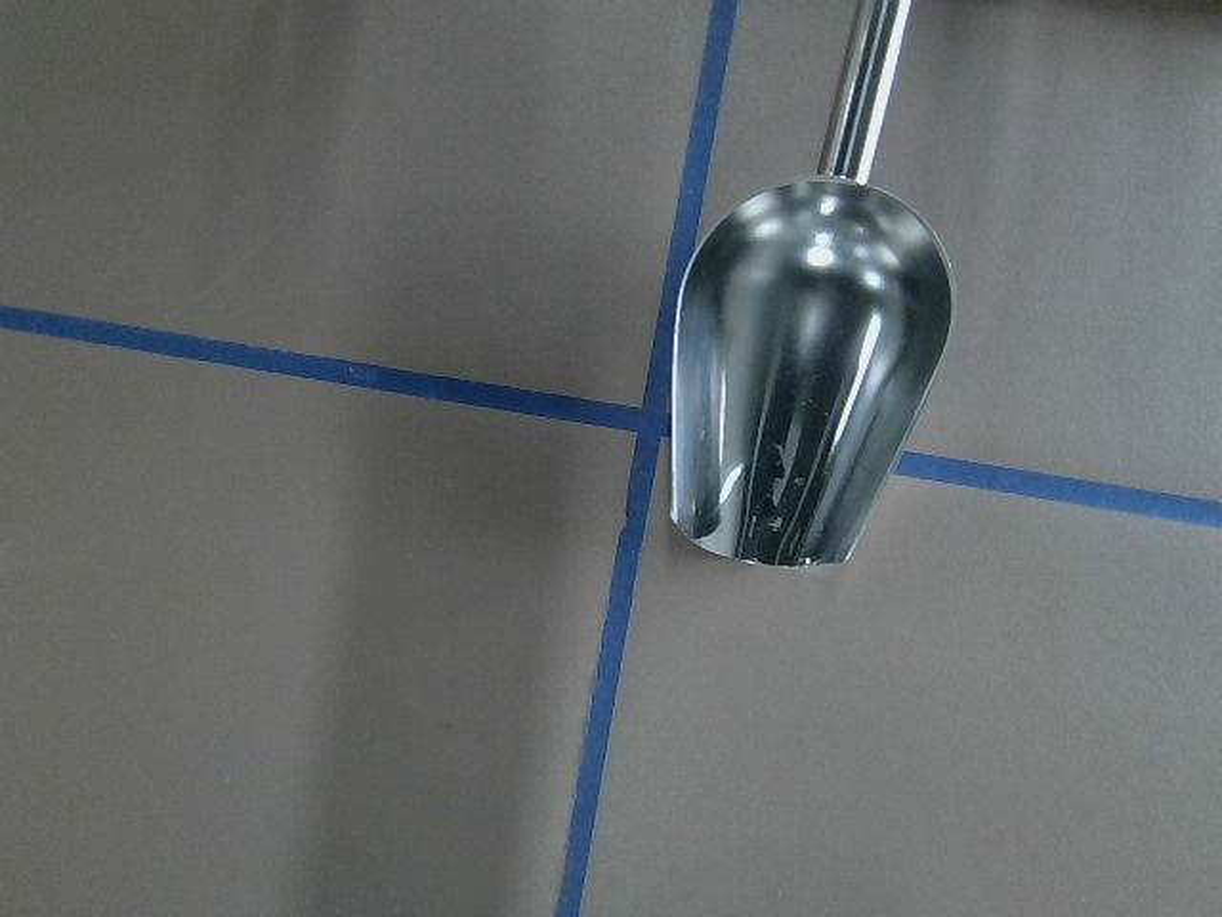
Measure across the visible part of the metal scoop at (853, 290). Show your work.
Physical size: about 9.1 cm
Edge pixels: (702, 240), (949, 322)
Apparent size = sqrt((949 - 702)^2 + (322 - 240)^2) = 260 px
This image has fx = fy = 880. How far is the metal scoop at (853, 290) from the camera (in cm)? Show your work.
Distance = focal length * physical size / apparent size = 880 * 9.1 / 260 = 30.8 cm
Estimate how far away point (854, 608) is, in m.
0.356
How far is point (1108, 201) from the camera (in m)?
0.346
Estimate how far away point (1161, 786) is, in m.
0.349
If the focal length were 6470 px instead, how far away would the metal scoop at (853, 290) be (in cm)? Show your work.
Distance = focal length * physical size / apparent size = 6470 * 9.1 / 260 = 226.4 cm
